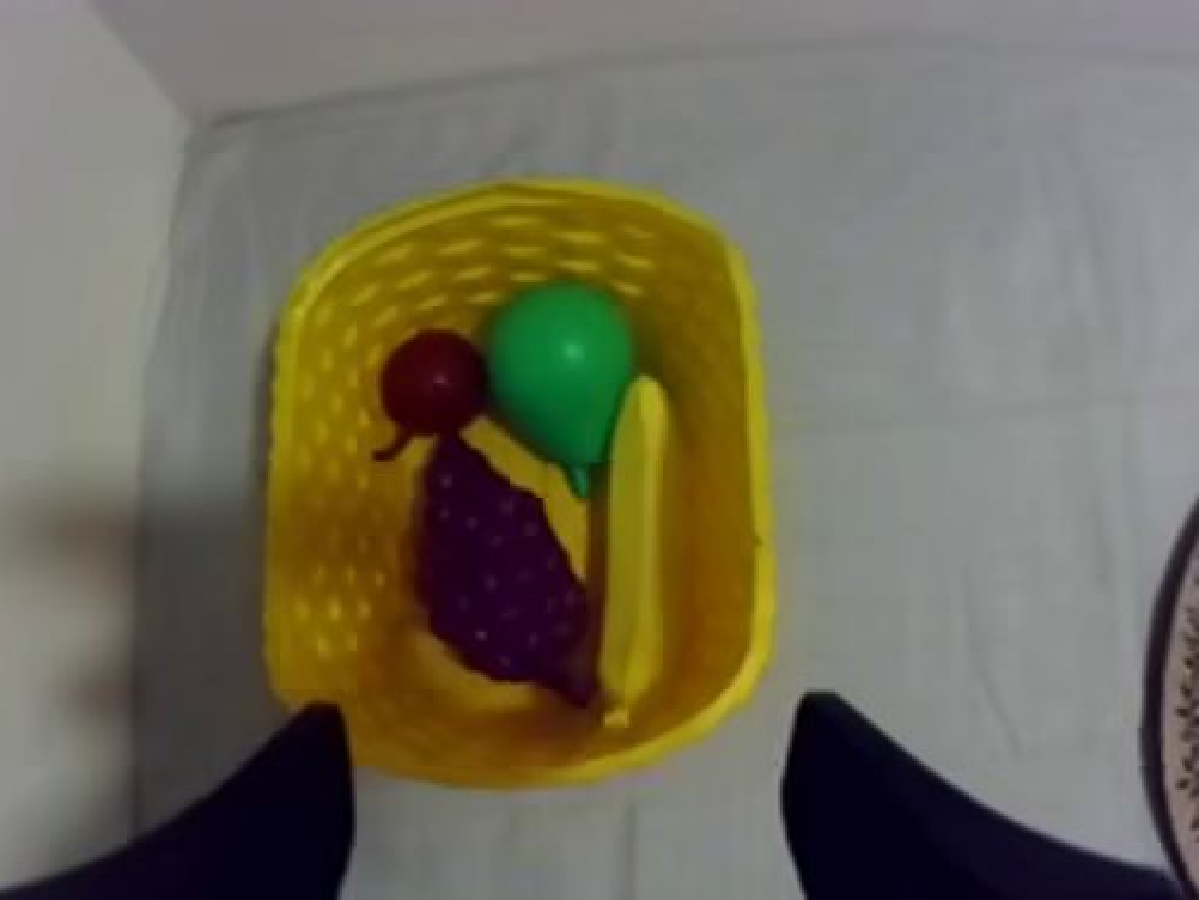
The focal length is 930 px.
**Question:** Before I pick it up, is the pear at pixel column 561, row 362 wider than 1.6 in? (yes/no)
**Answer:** yes

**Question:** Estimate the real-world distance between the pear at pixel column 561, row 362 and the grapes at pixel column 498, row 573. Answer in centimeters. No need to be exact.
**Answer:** 9 cm

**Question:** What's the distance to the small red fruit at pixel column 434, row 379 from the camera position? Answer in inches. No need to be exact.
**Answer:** 17 in

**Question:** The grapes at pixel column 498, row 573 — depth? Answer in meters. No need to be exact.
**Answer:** 0.39 m

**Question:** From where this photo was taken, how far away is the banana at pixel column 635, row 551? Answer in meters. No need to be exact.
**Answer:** 0.38 m

